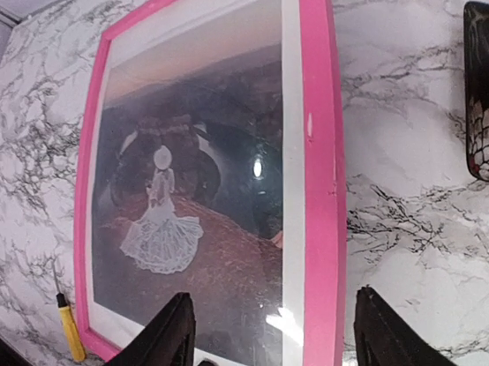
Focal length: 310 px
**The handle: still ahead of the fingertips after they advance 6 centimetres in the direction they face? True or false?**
true

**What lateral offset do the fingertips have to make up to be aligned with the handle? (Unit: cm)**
26.5 centimetres left

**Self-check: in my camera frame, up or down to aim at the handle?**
down

